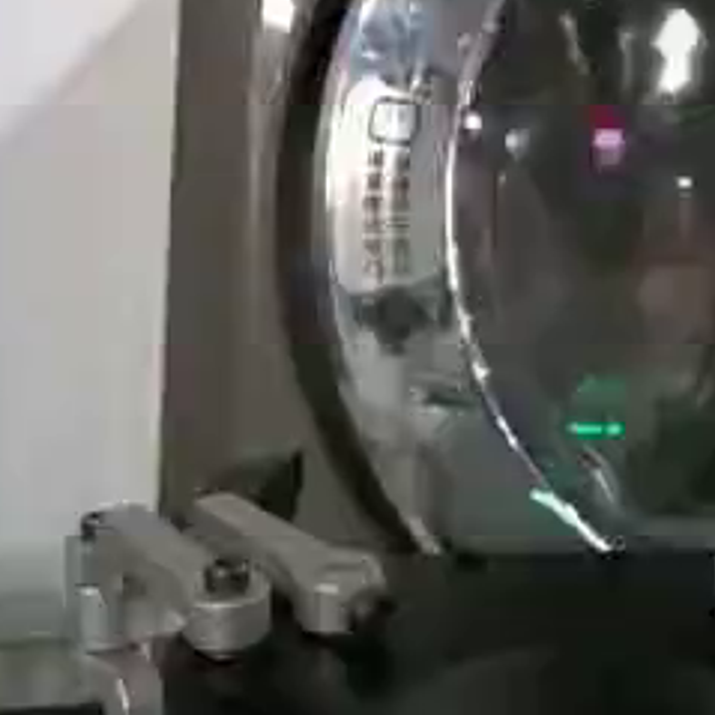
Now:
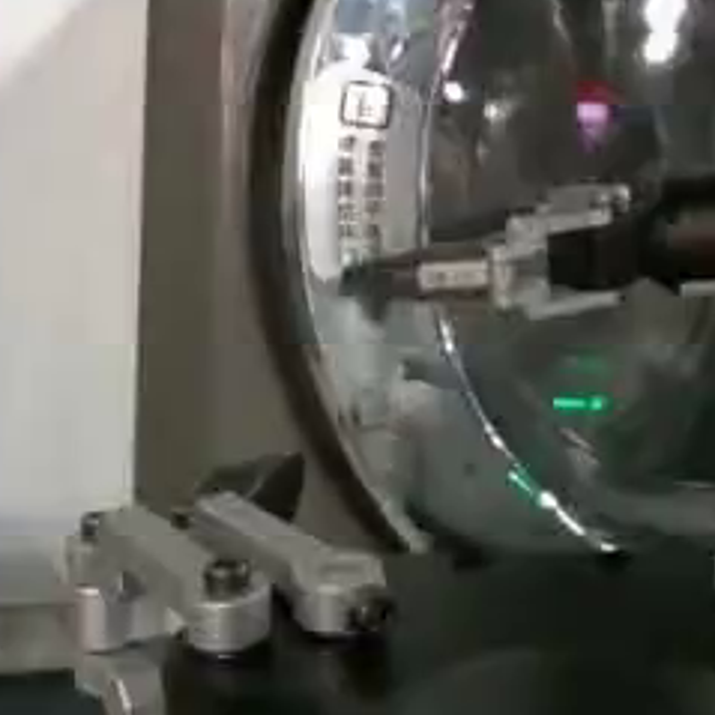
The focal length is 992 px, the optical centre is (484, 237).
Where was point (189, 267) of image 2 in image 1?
[216, 284]
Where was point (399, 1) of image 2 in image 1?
[424, 21]
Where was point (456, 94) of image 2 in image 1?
[475, 123]
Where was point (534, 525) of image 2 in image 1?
[554, 541]
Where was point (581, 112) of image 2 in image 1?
[599, 139]
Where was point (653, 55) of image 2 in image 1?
[668, 84]
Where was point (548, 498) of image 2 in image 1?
[571, 516]
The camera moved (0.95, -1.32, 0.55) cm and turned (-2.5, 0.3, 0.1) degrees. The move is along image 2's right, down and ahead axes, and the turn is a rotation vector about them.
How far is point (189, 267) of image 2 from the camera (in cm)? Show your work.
Match in image 1: (216, 284)
Lens distortion: small
Without the rotation = (216, 284) rotated by (2.5, -0.3, -0.1) degrees = (211, 241)
Disparity in y = 241 - 267 = -26 px
Pixels from centre = 241 - 237 = 4 px
Depth = (focal length × move down - pixels from centre × move ahead) / disparity = (992 × (-1.32) - 4 × 0.55) / (-26) = (-1309.44 - 2.2) / (-26) = -1311.64 / (-26) = 50.4 cm
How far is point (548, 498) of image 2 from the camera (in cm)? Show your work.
Match in image 1: (571, 516)
Lens distortion: small
Without the rotation = (571, 516) rotated by (2.5, -0.3, -0.1) degrees = (565, 470)
Disparity in y = 470 - 498 = -28 px
Pixels from centre = 470 - 237 = 233 px
Depth = (focal length × move down - pixels from centre × move ahead) / disparity = (992 × (-1.32) - 233 × 0.55) / (-28) = (-1309.44 - 128.15) / (-28) = -1437.59 / (-28) = 51.3 cm
